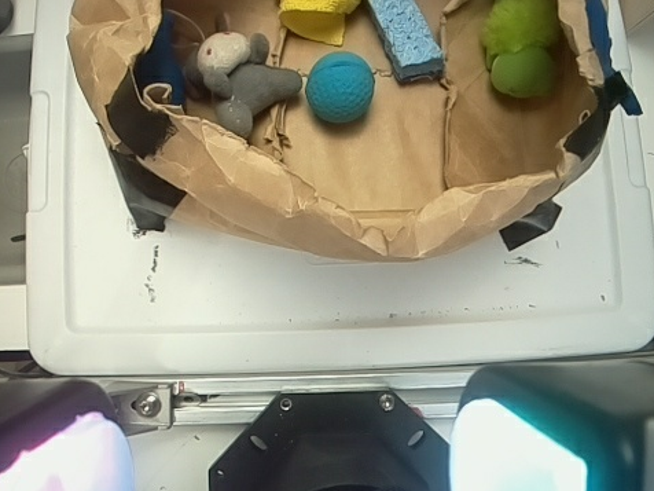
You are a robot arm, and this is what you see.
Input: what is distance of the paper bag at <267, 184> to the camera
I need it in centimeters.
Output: 16.6 cm.
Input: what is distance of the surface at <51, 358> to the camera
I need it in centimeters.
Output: 27.4 cm.
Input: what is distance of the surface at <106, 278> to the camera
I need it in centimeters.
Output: 28.2 cm.
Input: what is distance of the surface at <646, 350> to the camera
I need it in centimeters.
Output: 31.1 cm.
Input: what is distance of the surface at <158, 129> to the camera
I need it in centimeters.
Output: 16.6 cm.
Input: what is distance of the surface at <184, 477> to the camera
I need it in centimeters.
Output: 29.1 cm.
